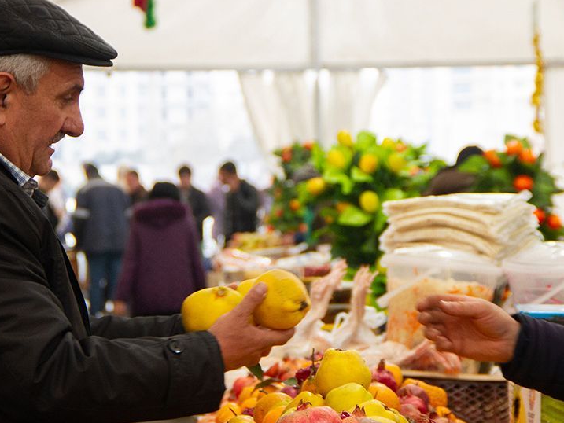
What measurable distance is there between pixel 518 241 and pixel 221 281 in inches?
178

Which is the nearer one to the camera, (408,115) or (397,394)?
(397,394)

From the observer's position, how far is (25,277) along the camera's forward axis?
1500 millimetres

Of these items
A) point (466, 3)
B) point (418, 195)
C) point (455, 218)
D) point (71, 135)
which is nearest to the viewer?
point (71, 135)

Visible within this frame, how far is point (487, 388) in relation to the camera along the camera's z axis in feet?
9.56

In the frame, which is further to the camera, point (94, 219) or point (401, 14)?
point (401, 14)

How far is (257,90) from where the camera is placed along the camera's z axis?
15.9 metres

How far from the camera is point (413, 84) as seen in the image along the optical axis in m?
16.2

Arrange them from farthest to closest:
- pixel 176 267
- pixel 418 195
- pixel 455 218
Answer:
pixel 176 267, pixel 418 195, pixel 455 218

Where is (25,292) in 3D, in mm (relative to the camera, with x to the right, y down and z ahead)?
(-370, 116, 1463)

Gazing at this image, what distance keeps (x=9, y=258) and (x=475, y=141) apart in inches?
607

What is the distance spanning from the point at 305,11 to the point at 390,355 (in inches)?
518

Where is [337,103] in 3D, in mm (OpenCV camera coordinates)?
(876, -1696, 15904)

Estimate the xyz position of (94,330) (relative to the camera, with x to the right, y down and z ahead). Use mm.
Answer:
(-372, 236, 2004)

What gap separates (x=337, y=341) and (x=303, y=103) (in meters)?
12.7

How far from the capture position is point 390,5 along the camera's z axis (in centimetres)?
1574

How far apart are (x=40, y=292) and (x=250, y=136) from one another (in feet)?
49.6

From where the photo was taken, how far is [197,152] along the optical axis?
16357 mm

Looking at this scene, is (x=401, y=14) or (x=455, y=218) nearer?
(x=455, y=218)

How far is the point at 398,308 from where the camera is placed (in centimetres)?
335

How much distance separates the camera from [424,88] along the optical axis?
16.2 metres

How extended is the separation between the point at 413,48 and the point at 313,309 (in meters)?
12.5

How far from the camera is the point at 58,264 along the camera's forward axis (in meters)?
1.61
